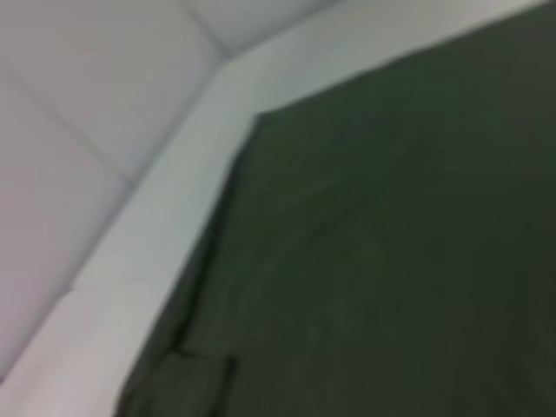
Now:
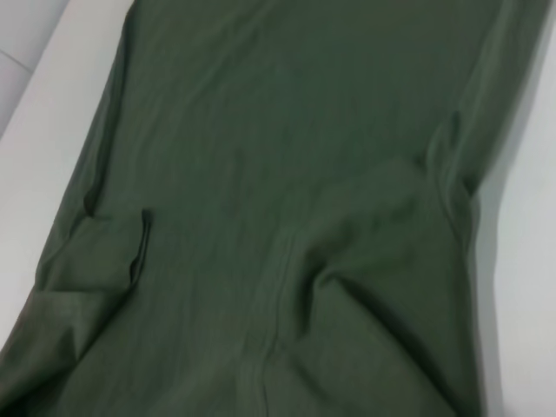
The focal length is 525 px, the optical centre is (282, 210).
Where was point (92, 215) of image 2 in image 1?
[178, 350]
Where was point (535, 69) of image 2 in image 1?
out of view
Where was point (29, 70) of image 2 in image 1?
[134, 185]
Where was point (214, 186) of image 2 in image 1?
[298, 350]
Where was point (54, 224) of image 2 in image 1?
[142, 351]
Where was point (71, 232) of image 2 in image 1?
[157, 363]
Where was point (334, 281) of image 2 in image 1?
out of view
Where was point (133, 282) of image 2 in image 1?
out of view
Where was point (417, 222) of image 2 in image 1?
out of view
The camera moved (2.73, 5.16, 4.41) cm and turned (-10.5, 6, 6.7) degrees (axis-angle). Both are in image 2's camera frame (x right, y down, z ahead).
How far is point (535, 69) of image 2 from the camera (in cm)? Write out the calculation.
Match in image 1: out of view, so can't triangulate
Depth by eye ≈ 26.4 cm
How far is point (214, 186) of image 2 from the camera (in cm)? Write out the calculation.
Match in image 1: (298, 350)
Lens distortion: small
Corrected for the turn = (298, 350) rotated by (10.5, -6, -6.7) degrees = (254, 251)
Parallax in y = 251 − 186 = 65 px
Pixels from centre = 251 − 210 = 41 px
Depth = (focal length × move down − pixels from centre × move ahead) ÷ parallax = (525 × 5.16 − 41 × 4.41) ÷ 65 = (2709 − 180.81) ÷ 65 = 2528.19 ÷ 65 = 38.9 cm
